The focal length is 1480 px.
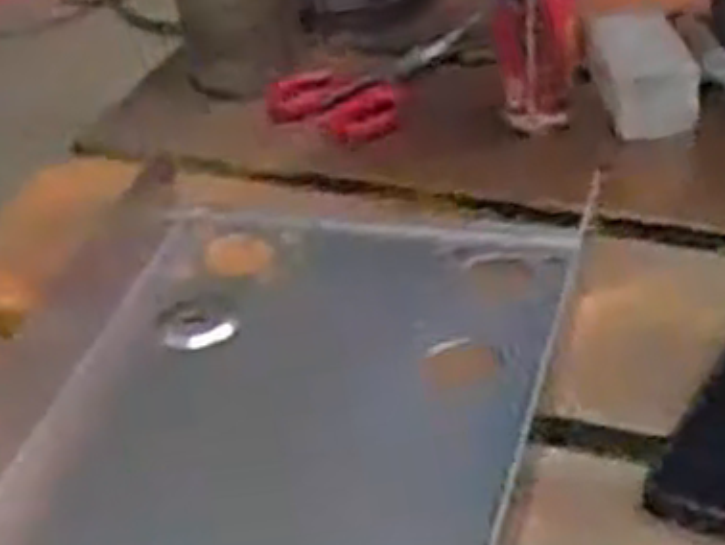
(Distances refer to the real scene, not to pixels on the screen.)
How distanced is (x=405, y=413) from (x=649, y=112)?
208 mm

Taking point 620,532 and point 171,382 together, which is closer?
point 620,532

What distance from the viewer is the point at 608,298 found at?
0.65m

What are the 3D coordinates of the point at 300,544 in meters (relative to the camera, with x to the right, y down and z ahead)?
(-0.028, 0.122, 0.668)

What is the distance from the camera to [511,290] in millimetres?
663

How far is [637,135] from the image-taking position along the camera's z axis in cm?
76.9

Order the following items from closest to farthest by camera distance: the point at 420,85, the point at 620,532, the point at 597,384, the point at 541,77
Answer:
the point at 620,532 → the point at 597,384 → the point at 541,77 → the point at 420,85

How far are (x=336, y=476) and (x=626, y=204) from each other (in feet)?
0.65

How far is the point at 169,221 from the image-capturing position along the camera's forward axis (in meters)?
0.72

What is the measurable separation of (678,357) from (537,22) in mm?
222

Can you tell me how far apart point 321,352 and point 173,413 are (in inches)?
3.14

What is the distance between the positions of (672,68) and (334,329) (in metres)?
0.23

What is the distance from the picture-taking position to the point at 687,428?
561 millimetres

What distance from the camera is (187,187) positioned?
0.73m

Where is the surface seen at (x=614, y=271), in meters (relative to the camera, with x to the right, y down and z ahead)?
(0.115, 0.000, 0.670)

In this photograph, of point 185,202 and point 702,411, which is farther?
point 185,202

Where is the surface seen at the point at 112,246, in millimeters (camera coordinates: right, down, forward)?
(-115, -12, 685)

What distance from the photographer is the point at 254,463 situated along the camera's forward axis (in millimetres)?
666

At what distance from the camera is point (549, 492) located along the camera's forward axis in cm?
55.5

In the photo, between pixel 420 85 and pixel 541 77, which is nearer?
pixel 541 77

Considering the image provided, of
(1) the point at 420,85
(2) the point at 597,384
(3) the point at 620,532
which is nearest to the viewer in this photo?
(3) the point at 620,532

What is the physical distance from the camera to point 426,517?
2.296 ft

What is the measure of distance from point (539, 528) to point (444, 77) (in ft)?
1.24
